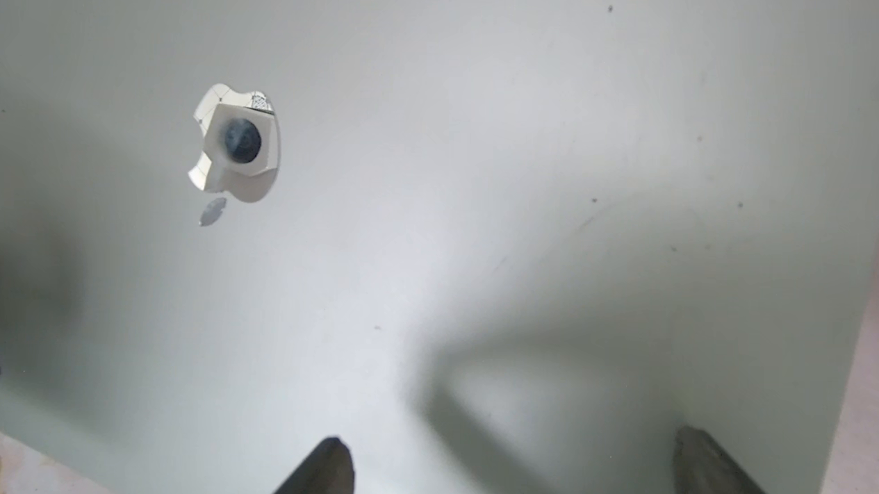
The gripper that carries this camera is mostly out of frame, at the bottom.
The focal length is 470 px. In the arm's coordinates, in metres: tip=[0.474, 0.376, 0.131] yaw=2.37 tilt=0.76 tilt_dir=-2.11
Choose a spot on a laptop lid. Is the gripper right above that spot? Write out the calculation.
Laptop lid: at (499, 78)
Where the gripper would land: (526, 445)
Gap right in the picture ≈ -0.002 m
Gap up in the picture ≈ 0.078 m
Picture right, in the arm's axes = (cos(yaw), sin(yaw)) = (cos(2.37), sin(2.37)) = (-0.717, 0.697)
Picture up, in the arm's axes = (-sin(yaw), cos(yaw)) = (-0.697, -0.717)
Move = gap right × picture right + gap up × picture up = -0.002 × (-0.717, 0.697) + 0.078 × (-0.697, -0.717) = (-0.053, -0.057) m
New position = tip + move = (0.474, 0.376) + (-0.053, -0.057) = (0.421, 0.319) m
Length of the move = √((-0.053)² + (-0.057)²) = 0.078 m
Lined up (within 0.02 m)? 0.078 ≥ 0.02, so no
